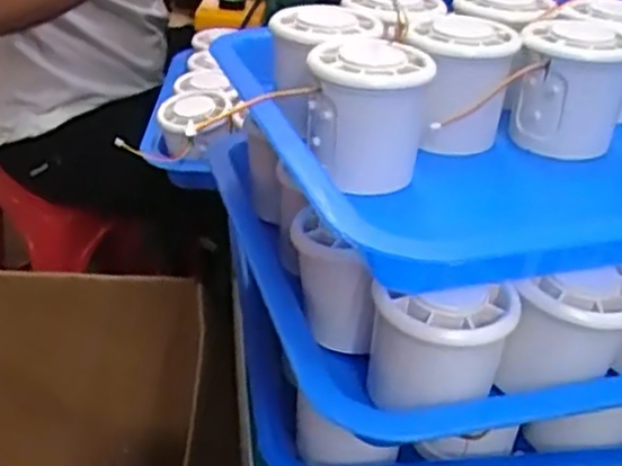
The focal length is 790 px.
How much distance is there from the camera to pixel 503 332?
30.5 cm

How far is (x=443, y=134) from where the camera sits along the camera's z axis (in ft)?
1.295

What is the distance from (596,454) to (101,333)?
90.7cm

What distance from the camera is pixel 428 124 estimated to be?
38.6 cm

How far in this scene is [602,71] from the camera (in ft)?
1.296

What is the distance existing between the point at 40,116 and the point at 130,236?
20.1 cm

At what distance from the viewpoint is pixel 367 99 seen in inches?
13.75

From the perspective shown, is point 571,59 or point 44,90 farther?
point 44,90

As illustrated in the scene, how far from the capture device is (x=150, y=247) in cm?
108.6

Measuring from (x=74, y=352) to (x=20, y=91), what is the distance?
0.408 meters

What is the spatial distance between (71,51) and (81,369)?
0.488 metres

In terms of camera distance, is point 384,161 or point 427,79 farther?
point 384,161

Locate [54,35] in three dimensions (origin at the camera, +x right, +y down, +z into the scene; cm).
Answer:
(-32.7, -25.2, 100.0)

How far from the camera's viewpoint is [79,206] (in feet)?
3.585

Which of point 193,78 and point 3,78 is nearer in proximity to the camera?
point 193,78

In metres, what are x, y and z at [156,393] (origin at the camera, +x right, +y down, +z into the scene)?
(-0.234, 0.243, 1.182)

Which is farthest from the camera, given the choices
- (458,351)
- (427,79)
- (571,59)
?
(571,59)

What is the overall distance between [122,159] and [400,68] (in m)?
0.713

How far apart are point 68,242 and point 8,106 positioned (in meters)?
0.227

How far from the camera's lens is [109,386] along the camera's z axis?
1.206 metres

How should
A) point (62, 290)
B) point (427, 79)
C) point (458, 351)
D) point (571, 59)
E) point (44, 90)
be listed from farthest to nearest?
1. point (62, 290)
2. point (44, 90)
3. point (571, 59)
4. point (427, 79)
5. point (458, 351)

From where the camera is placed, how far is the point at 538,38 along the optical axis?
0.417 m

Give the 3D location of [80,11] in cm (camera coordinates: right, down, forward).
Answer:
(-29.5, -28.4, 100.6)
